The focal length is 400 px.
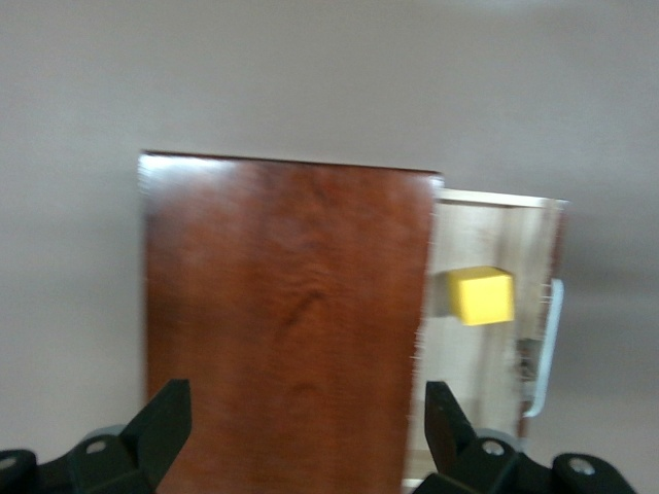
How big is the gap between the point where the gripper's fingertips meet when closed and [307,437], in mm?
245

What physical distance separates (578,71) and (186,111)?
532mm

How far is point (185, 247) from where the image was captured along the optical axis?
352 millimetres

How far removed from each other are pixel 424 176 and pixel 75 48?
1.644ft

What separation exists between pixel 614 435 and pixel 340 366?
526 mm

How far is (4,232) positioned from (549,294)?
0.702 meters

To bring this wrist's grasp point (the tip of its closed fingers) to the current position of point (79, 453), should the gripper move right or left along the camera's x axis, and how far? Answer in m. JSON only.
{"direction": "left", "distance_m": 0.054}

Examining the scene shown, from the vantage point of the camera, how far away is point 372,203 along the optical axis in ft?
1.138

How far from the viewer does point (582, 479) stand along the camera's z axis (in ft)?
0.299

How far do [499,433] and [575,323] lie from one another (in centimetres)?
25.1

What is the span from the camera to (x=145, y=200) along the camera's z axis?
347 millimetres

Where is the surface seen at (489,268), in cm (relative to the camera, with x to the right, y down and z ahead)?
(17.4, 1.9, 44.2)

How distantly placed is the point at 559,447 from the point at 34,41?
0.952m

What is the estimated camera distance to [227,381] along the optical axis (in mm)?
370

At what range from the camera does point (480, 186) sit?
55.7 cm

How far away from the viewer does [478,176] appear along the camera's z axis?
0.555 m

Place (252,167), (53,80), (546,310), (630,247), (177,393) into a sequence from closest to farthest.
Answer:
(177,393) < (252,167) < (546,310) < (53,80) < (630,247)

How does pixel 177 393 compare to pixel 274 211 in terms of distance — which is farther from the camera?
pixel 274 211

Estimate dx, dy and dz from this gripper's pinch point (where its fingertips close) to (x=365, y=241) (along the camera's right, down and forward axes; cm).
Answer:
(3.9, -7.1, 18.8)

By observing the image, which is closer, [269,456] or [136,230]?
[269,456]

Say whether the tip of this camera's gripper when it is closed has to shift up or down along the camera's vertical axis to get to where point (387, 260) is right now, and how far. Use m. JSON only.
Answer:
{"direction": "up", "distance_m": 0.054}

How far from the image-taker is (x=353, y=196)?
34.6 cm

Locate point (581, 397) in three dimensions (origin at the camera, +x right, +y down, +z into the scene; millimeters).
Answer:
(380, 224, 604)

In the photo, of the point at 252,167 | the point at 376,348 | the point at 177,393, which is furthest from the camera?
the point at 376,348

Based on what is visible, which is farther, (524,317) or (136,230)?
(136,230)

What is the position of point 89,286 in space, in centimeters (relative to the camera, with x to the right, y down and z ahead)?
(-35.3, 5.1, 57.3)

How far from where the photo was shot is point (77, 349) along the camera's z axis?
58.7 cm
